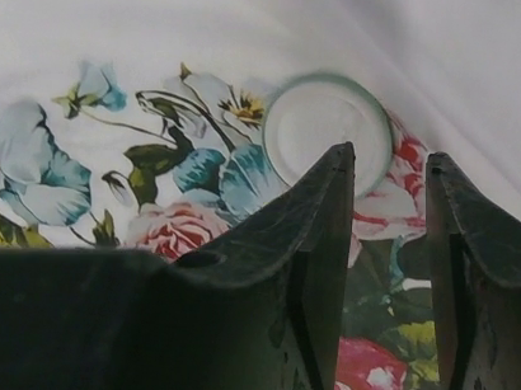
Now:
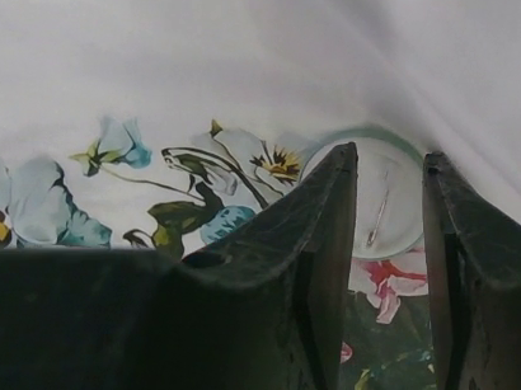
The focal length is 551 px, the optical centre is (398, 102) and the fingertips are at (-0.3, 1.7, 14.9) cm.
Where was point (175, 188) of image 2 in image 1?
[150, 131]
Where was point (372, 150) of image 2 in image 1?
[333, 96]
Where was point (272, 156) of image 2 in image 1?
[239, 101]
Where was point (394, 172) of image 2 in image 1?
[353, 116]
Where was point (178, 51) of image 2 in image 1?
out of view
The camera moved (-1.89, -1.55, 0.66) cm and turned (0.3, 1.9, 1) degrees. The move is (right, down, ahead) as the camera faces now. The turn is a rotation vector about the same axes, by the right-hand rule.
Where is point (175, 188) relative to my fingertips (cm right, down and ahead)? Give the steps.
Match in image 1: (150, 131)
Lens distortion: small
Without the rotation = (150, 131) rotated by (-0.3, -1.9, -1) degrees = (128, 139)
Parallax in y = 139 - 188 = -49 px
Pixels from centre = 139 - 102 = 37 px
Depth = (focal length × move down - pixels from centre × move ahead) / parallax = (551 × (-1.55) - 37 × 0.66) / (-49) = (-854.05 - 24.42) / (-49) = -878.47 / (-49) = 17.9 cm
Right of the camera = (x - centre x) × depth / focal length = (175 - 398) × 17.9 / 551 = -7.2 cm
Down from the camera = (y - centre y) × depth / focal length = (188 - 102) × 17.9 / 551 = 2.8 cm
Offset = (right, down, depth) - fingertips = (-7.2, 2.8, 17.9) - (-0.3, 1.7, 14.9) = (-6.9, 1.1, 3.0) cm
Between the fingers? no
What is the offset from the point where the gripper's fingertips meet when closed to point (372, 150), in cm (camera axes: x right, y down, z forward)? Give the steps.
Match in image 1: (333, 96)
Lens distortion: small
Without the rotation = (333, 96) rotated by (-0.3, -1.9, -1) degrees = (314, 100)
Parallax in x = 314 - 372 = -58 px
Pixels from centre = 314 - 398 = -84 px
Depth = (focal length × move right - pixels from centre × move ahead) / parallax = (551 × (-1.89) - (-84) × 0.66) / (-58) = (-1041.39 - (-55.44)) / (-58) = -985.95 / (-58) = 17.0 cm
Right of the camera = (x - centre x) × depth / focal length = (372 - 398) × 17.0 / 551 = -0.8 cm
Down from the camera = (y - centre y) × depth / focal length = (150 - 102) × 17.0 / 551 = 1.5 cm
Offset = (right, down, depth) - fingertips = (-0.8, 1.5, 17.0) - (-0.3, 1.7, 14.9) = (-0.5, -0.2, 2.1) cm
Between the fingers? maybe
